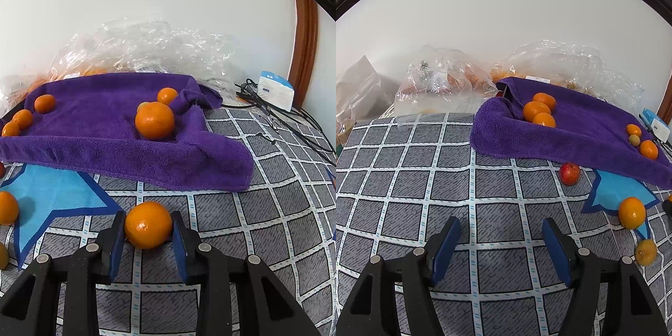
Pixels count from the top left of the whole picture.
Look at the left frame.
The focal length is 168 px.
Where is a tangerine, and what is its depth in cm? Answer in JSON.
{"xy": [149, 224], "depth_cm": 9.7}
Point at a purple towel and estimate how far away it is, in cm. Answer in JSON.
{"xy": [102, 140], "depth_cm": 13.3}
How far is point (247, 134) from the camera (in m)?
0.186
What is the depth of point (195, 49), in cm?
28.2
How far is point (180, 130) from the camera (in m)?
0.176
